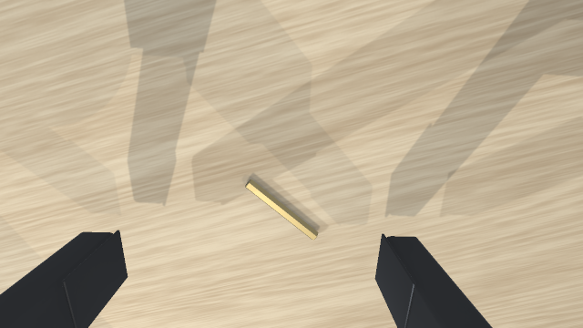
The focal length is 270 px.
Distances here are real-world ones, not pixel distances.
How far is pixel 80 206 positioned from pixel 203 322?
86 millimetres

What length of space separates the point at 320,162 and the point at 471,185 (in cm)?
6.9

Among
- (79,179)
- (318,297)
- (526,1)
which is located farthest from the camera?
(318,297)

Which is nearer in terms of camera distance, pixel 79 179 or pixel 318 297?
pixel 79 179

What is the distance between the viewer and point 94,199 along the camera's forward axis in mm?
124

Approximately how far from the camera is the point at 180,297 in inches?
5.60

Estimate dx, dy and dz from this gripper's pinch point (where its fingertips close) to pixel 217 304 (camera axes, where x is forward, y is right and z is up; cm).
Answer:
(3.7, -2.4, -3.9)

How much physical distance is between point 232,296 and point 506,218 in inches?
5.48

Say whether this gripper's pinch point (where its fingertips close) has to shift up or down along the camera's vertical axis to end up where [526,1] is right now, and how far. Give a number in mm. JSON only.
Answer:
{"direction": "up", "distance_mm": 95}

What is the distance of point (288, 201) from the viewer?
12.5 centimetres

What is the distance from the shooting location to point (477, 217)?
127mm

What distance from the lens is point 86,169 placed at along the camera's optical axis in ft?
0.394

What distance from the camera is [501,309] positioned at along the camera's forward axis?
0.144 metres

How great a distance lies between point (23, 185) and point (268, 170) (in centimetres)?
11.1

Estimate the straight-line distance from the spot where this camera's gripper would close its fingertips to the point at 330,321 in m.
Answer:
0.073

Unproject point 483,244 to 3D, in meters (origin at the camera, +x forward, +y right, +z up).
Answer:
(0.132, 0.093, -0.039)

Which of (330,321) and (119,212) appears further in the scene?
(330,321)

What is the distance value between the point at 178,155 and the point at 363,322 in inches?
5.08

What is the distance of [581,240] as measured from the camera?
0.131 meters

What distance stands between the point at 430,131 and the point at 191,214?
112 mm

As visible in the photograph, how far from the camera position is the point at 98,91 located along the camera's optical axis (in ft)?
0.360

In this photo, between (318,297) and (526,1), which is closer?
(526,1)

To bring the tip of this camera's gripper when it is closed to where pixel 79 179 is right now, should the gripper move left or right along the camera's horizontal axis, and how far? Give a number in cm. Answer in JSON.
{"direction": "left", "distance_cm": 8.0}

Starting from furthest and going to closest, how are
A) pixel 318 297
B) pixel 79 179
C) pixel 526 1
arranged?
pixel 318 297, pixel 79 179, pixel 526 1

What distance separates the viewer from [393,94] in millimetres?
110

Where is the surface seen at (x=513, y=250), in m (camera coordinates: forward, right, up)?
(0.133, 0.109, -0.042)

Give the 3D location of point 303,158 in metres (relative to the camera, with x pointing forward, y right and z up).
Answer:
(0.118, 0.005, 0.003)
